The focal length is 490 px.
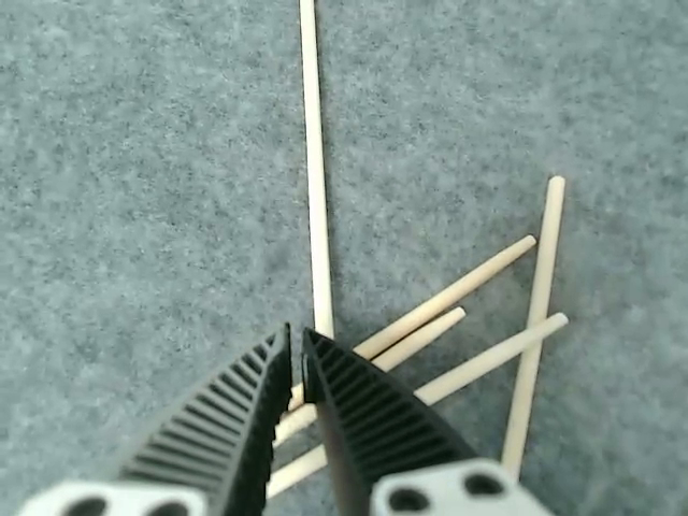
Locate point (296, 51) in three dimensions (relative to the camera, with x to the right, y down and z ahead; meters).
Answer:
(-0.015, -0.076, 0.184)

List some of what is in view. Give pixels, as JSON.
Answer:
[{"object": "long chopstick", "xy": [314, 161]}]

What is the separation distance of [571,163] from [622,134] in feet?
0.083

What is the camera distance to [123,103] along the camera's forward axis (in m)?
0.175

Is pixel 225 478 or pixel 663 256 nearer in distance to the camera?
pixel 225 478

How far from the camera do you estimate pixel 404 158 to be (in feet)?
0.604

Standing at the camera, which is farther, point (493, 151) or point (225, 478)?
point (493, 151)

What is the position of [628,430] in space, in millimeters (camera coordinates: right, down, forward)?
(103, 62, 174)

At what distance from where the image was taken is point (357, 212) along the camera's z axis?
0.179 metres

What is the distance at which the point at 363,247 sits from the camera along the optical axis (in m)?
0.177

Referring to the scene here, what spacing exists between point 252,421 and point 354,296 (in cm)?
8.5

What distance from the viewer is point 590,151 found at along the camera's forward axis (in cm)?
19.0

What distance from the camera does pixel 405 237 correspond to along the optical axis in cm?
17.9

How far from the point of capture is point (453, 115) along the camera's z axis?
0.620 ft

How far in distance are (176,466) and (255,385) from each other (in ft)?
0.080

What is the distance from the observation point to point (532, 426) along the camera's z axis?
171 millimetres

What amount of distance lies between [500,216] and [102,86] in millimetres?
151
